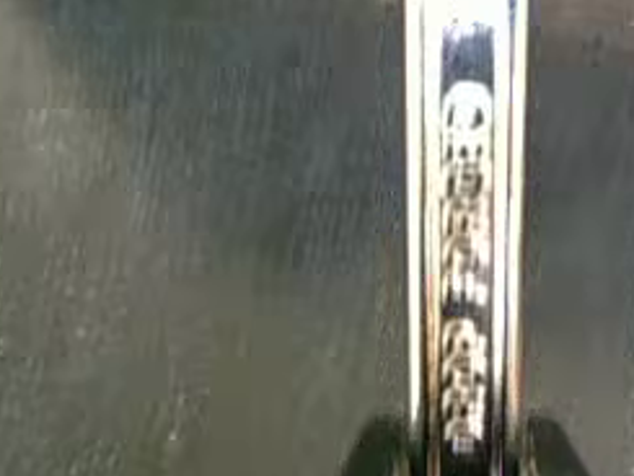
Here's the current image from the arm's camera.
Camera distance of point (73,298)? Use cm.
28.8 cm

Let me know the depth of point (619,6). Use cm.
32.2 cm

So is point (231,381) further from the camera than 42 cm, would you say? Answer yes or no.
No

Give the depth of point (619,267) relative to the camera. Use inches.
10.5 in

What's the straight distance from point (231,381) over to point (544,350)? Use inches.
3.8 in

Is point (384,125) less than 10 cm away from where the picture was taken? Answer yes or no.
No

